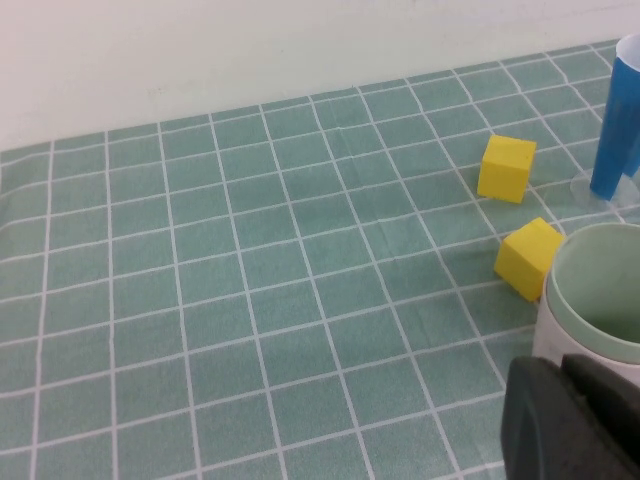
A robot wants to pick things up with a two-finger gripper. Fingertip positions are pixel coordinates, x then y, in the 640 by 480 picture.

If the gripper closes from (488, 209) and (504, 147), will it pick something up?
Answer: Yes

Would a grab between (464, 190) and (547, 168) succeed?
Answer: No

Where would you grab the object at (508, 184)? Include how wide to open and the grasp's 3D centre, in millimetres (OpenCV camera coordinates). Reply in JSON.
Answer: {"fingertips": [[468, 156], [527, 211]], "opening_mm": 78, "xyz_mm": [144, -54, 505]}

